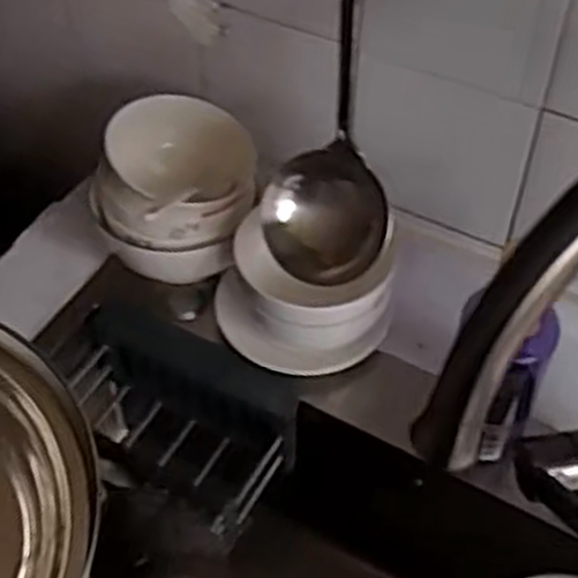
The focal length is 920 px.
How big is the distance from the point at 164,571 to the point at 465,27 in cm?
42.8

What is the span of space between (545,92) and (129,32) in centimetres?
46.6

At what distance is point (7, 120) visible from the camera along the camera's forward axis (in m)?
1.089

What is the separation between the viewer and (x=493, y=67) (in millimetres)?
664

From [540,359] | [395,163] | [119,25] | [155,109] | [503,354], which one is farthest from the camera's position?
[119,25]

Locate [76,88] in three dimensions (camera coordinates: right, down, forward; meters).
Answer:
(-0.230, -0.218, 0.980)

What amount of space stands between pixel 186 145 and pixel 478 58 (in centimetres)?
28.4

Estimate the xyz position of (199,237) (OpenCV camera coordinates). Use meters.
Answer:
(-0.077, -0.045, 0.778)

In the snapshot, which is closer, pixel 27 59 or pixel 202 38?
pixel 202 38

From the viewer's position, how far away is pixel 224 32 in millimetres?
805

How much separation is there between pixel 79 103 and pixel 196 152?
0.246m

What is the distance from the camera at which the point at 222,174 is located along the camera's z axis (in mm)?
837

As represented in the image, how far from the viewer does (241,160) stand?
83.9 cm

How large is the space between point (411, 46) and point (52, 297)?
419mm

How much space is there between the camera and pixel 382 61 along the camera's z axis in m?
0.708

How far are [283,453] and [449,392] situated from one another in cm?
45.5

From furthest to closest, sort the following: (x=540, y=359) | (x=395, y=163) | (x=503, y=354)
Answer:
(x=395, y=163)
(x=540, y=359)
(x=503, y=354)

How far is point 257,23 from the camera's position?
2.588ft

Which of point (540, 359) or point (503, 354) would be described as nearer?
point (503, 354)

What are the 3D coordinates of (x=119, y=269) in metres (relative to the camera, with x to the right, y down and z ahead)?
(-0.160, -0.019, 0.865)

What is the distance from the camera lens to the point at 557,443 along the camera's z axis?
64.5 centimetres

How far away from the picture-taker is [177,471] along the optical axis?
0.833 meters

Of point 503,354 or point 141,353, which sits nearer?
point 503,354
